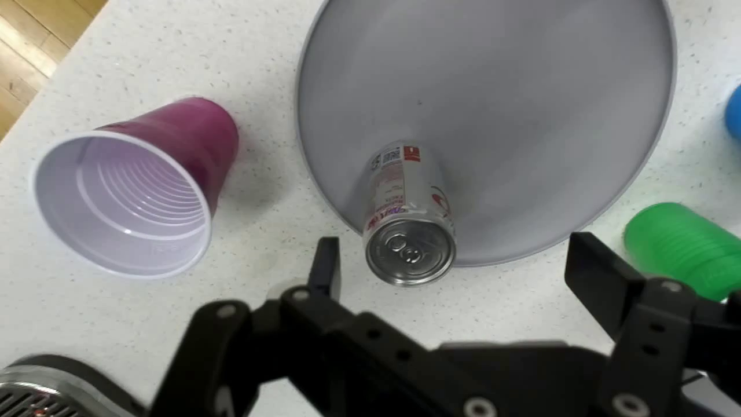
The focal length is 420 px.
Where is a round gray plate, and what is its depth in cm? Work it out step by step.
Location: (521, 116)
Edges: (298, 133), (660, 133)
Size in the image = 660 - 298 = 362 px
Actual size ~ 26.6 cm
Distance = focal length * actual size / size in the image = 420 * 26.6 / 362 = 30.9 cm
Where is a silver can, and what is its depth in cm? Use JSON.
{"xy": [408, 200], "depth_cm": 24.9}
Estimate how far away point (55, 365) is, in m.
0.444
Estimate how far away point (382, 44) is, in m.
0.290
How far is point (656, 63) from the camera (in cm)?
28.9
